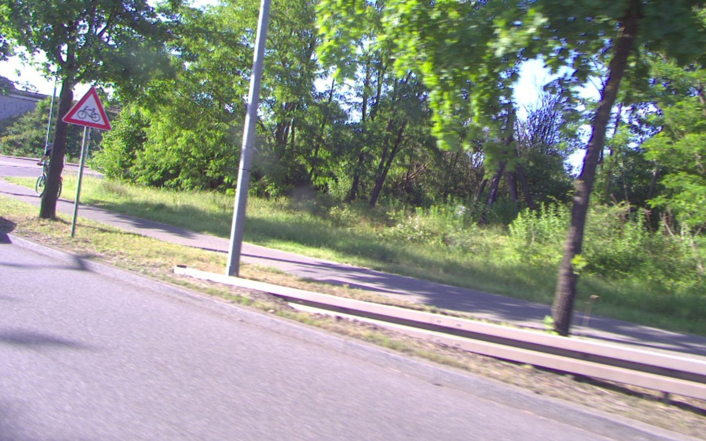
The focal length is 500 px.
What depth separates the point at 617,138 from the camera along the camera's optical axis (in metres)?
13.8

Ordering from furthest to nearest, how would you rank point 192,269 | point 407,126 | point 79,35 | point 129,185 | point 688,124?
point 129,185 → point 407,126 → point 688,124 → point 79,35 → point 192,269

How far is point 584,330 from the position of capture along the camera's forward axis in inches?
271

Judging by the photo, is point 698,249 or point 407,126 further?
point 407,126

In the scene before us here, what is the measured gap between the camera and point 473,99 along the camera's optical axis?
288 inches

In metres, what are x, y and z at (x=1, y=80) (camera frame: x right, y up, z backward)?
(-12.92, 4.97, -18.28)

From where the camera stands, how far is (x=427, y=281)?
9676mm

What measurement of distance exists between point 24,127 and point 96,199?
143 feet

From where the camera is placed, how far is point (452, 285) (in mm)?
9407

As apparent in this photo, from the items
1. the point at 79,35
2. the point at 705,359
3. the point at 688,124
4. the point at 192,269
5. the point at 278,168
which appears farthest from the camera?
the point at 278,168

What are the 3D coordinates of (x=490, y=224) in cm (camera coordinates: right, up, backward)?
(485, -12, -1737)

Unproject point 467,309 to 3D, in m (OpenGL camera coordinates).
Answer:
(1.73, -1.30, -7.51)

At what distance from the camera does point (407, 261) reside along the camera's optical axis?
1175cm

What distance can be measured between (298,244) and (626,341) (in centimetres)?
813

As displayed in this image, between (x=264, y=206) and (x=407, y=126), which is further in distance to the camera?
(x=407, y=126)

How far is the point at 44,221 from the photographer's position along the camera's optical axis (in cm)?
1104

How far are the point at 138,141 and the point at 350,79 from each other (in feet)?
86.5

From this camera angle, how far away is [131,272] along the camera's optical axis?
7.40 meters

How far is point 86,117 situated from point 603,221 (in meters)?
11.5

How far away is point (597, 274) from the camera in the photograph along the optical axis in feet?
34.0

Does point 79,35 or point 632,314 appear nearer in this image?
point 632,314

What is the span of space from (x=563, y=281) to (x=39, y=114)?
64.3m

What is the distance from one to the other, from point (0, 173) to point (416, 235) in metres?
29.4
